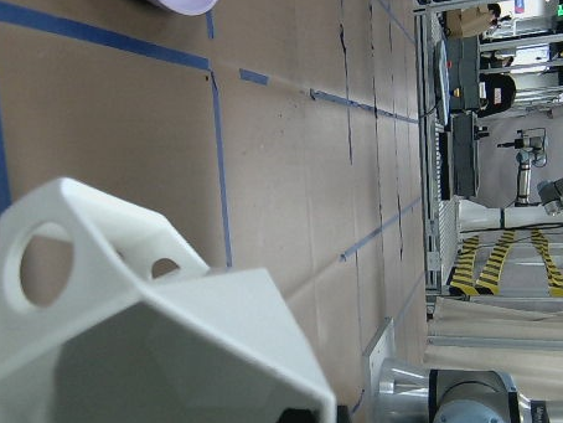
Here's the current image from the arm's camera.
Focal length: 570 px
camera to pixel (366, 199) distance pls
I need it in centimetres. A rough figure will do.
105 cm.
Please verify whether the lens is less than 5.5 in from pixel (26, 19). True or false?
False.
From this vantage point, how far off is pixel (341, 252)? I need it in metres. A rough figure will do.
0.87 m.
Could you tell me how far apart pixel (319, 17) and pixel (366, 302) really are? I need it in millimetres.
495 mm.
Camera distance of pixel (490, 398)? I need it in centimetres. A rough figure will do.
90 cm.
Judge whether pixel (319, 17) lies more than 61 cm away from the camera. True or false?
True.
